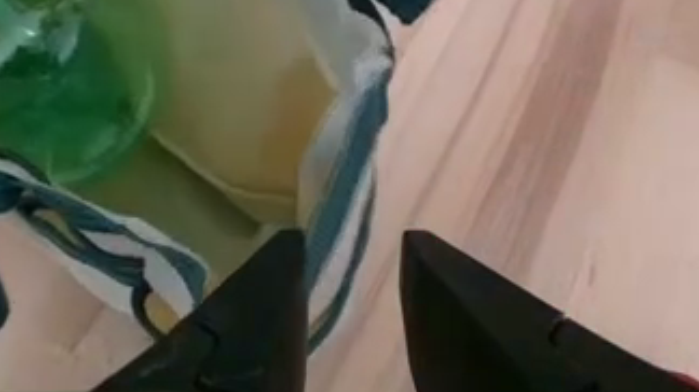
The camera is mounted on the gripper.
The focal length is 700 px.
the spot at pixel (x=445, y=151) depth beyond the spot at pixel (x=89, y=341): 5 centimeters.
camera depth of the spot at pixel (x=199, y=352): 7 centimeters.
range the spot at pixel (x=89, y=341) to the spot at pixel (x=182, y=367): 22 centimeters.
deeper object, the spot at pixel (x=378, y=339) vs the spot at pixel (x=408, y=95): The spot at pixel (x=408, y=95).
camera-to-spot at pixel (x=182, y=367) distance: 7 centimeters.
